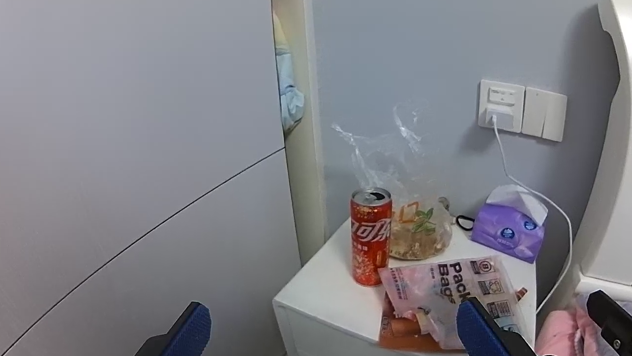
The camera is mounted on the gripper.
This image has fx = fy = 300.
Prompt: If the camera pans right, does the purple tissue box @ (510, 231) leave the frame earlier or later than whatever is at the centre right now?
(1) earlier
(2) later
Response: (2) later

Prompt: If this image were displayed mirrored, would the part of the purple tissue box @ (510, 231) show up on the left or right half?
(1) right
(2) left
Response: (2) left

